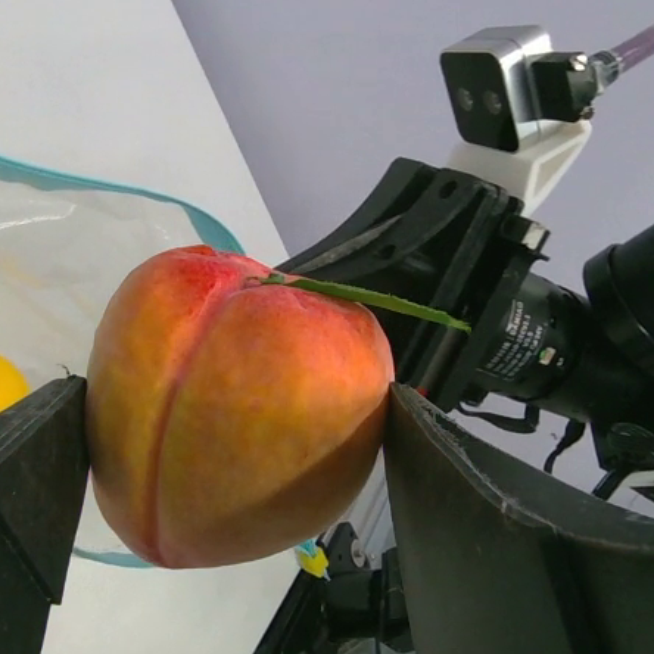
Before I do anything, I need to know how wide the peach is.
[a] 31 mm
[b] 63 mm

[b] 63 mm

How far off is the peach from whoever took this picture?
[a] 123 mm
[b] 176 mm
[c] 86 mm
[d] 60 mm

[a] 123 mm

